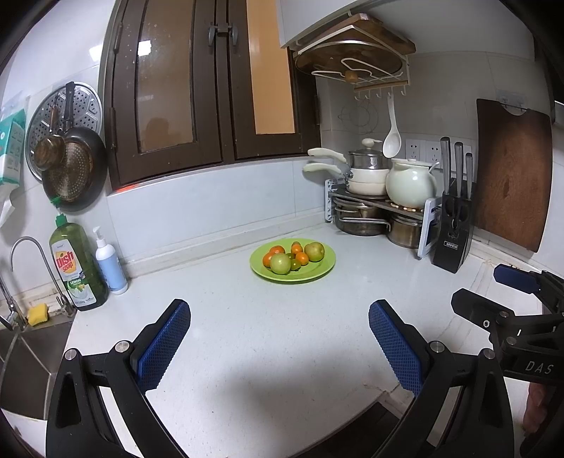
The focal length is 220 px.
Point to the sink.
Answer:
(31, 349)

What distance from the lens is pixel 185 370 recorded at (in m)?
0.267

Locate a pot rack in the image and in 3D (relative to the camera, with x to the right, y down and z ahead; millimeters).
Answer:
(426, 223), at (366, -39, 448)

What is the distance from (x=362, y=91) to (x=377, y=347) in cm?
77.5

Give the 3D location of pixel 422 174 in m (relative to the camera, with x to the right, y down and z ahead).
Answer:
(0.367, -0.168, 0.450)

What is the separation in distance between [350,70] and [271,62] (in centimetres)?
32.5

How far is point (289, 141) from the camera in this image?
72.4cm

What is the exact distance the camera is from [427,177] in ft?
1.474

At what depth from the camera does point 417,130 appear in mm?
556

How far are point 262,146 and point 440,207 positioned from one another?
0.591 meters

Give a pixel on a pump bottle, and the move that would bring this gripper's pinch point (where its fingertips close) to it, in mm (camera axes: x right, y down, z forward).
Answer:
(110, 261), offset (-417, 19, 283)

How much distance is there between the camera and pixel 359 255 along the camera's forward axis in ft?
1.856

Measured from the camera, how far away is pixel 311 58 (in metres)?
0.417

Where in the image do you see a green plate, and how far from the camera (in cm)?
(319, 273), 47.1 cm

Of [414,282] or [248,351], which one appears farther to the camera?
[414,282]

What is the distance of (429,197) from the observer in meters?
0.461

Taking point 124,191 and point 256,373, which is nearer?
point 256,373

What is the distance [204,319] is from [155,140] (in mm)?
525

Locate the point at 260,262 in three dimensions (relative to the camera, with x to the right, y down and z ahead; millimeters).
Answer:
(-48, 59, 541)

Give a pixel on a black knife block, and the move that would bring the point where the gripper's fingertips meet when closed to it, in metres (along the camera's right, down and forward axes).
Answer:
(454, 236), offset (0.437, -0.042, 0.278)

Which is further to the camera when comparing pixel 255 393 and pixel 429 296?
pixel 429 296

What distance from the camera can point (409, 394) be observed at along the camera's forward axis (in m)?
0.193

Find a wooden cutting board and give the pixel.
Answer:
(511, 176)
